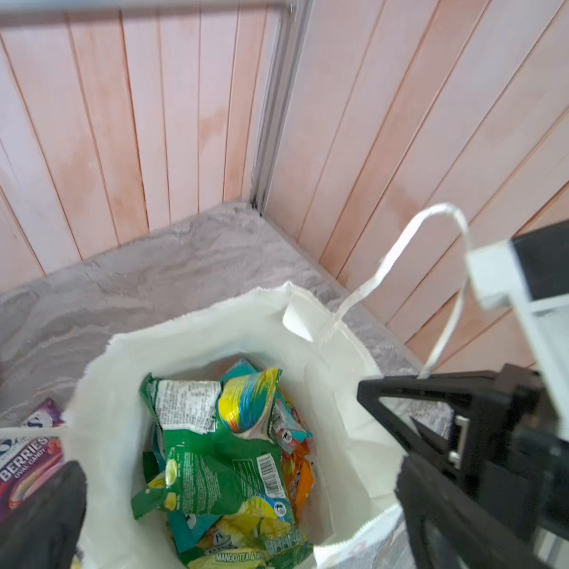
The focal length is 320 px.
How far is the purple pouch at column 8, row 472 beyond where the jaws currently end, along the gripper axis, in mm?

168 mm.

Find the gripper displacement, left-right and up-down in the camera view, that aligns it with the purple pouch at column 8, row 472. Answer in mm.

Left 260 mm and down 240 mm.

